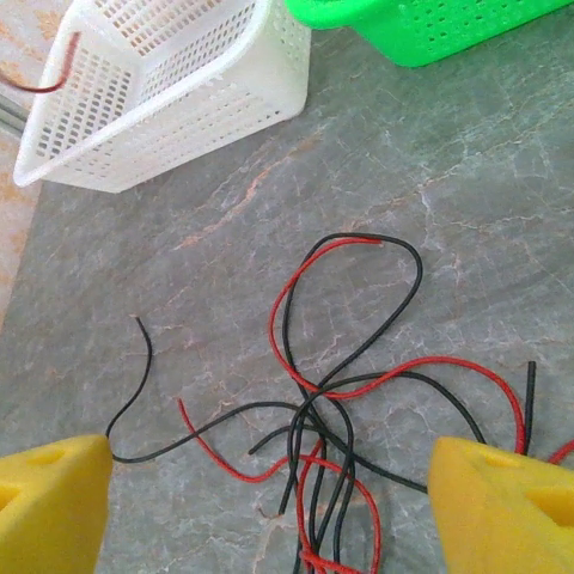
Which half of a non-mirrored copy of this photo contains the part of the white basket located at 117,132, right or left? Return JSON.
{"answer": "left"}
Suppose someone pokes the green basket located at 415,32 so it slides left in the picture; does it go toward the centre or away from the centre of the frame? Return JSON.
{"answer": "toward the centre"}
